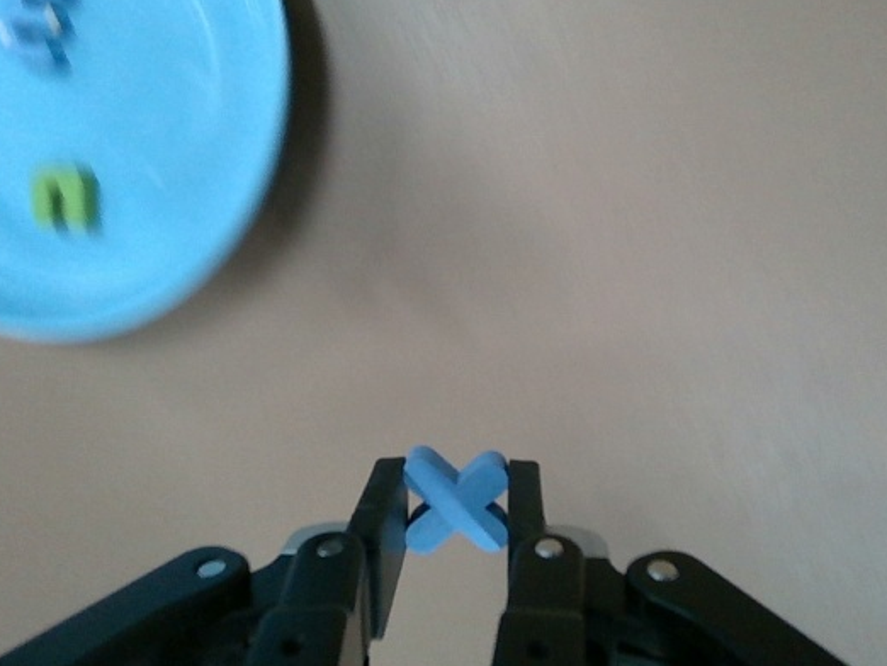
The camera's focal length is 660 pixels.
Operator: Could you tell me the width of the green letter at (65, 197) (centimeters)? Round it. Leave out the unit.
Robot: 3
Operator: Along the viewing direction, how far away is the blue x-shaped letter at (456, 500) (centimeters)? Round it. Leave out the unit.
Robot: 14
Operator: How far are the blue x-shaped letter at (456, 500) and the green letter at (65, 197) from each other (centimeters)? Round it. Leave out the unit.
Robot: 21
